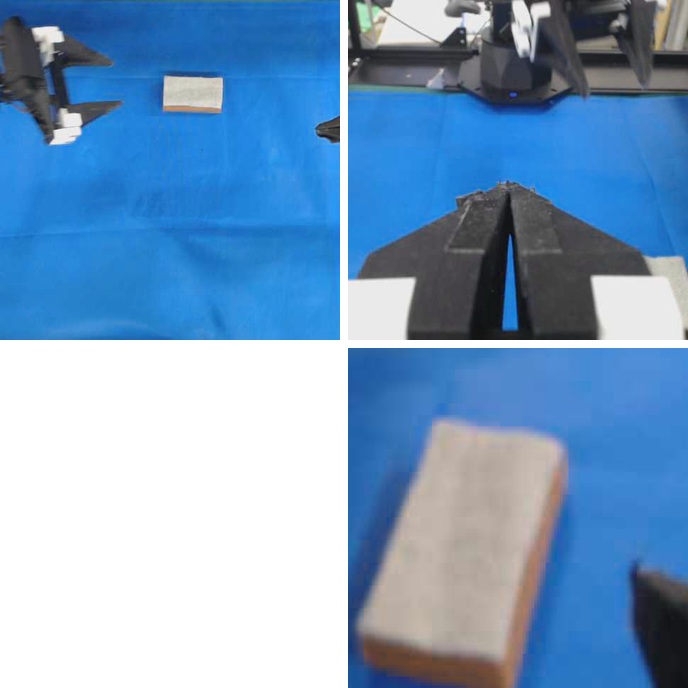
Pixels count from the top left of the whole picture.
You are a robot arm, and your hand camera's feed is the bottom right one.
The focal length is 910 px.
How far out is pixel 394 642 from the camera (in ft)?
1.055

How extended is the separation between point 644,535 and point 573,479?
0.042 m

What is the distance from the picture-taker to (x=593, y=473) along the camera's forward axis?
400 millimetres

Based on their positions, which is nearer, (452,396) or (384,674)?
(384,674)

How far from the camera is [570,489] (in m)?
0.395

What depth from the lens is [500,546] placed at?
13.27 inches

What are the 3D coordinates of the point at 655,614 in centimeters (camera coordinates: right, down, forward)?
(2.3, 1.6, 15.0)

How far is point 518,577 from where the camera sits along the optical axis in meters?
0.329

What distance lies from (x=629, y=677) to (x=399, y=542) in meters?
0.100

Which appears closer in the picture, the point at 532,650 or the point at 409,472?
the point at 532,650

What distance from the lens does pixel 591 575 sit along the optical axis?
36.8cm

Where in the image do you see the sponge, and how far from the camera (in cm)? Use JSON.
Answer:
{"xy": [466, 556], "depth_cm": 33.6}

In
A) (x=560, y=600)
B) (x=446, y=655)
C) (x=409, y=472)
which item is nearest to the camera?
(x=446, y=655)

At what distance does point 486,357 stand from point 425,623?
0.571 feet

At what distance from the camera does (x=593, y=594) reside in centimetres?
36.2

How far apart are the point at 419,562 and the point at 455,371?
0.140 meters

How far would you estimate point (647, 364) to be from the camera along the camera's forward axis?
438mm

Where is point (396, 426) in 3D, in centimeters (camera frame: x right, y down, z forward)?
(-5.7, -4.3, 42.5)
